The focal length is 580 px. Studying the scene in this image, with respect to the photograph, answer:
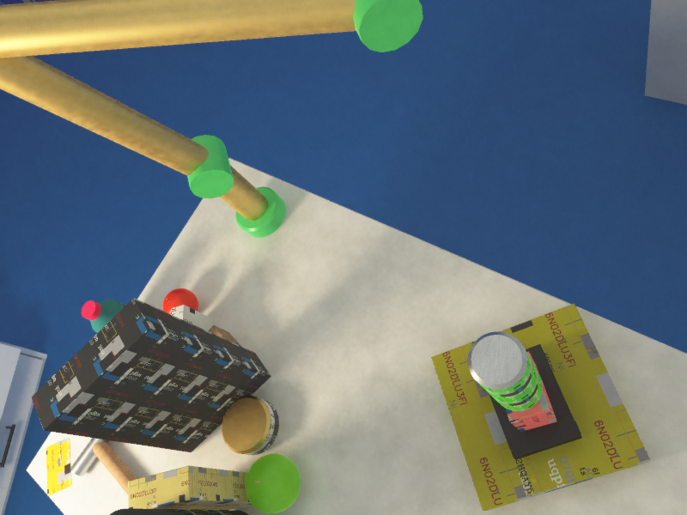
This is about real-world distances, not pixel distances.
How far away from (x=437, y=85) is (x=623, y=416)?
4.481 ft

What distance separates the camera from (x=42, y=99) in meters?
0.692

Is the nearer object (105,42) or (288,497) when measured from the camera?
(105,42)

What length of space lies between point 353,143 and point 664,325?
1034 millimetres

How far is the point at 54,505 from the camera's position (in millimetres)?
1815

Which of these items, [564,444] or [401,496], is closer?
[564,444]

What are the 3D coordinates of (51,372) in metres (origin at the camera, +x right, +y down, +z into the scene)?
(-1.014, 0.399, 2.034)

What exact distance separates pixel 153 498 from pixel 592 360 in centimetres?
57.1

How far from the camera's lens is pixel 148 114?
7.746 ft

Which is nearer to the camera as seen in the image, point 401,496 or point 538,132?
point 401,496

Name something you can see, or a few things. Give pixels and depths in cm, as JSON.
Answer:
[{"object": "can", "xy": [505, 371], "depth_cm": 51.7}, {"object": "box", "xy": [190, 489], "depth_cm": 71.3}]

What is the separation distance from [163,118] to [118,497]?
1687 millimetres

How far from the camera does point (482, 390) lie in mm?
763

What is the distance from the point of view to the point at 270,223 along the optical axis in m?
1.007

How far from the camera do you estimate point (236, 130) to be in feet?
6.965

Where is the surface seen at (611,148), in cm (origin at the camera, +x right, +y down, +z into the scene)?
(70.4, -28.6, 153.9)

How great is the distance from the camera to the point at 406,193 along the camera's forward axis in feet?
5.697

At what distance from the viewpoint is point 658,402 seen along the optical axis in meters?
0.703
